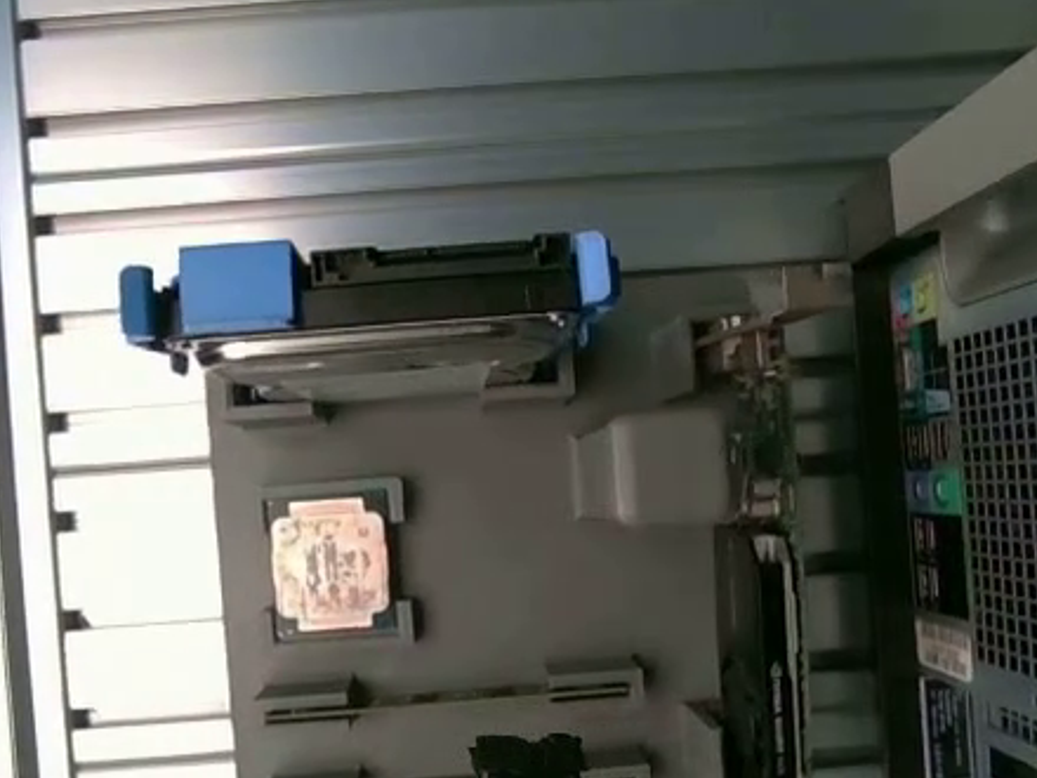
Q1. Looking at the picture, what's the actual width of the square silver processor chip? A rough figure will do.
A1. ~43 millimeters.

